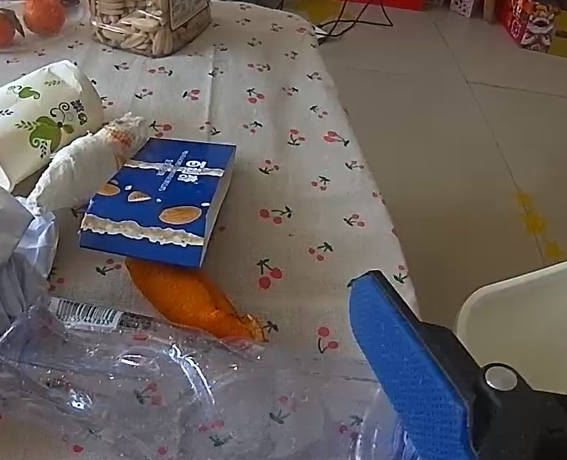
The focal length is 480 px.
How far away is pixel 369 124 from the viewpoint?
33.46 inches

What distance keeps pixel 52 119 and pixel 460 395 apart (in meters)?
0.25

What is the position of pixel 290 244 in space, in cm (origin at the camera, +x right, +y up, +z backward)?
(0.4, -0.8, -26.5)

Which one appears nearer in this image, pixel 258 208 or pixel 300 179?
pixel 258 208

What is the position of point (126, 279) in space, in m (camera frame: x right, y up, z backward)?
(-0.077, -0.026, -0.233)

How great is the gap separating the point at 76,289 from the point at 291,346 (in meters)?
0.11

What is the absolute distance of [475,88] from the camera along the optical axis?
3.205ft

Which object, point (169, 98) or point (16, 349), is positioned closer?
point (16, 349)

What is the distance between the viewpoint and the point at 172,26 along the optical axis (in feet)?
1.16

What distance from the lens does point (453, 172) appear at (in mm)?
795

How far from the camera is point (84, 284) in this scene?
22.7cm

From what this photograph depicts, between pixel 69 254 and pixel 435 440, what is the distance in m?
0.21

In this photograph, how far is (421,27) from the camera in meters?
1.13

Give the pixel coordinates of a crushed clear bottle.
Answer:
(203,400)

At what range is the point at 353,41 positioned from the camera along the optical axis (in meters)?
1.04

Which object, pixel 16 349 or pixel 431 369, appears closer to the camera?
pixel 431 369

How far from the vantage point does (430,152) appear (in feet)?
2.69

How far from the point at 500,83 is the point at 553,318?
786 mm
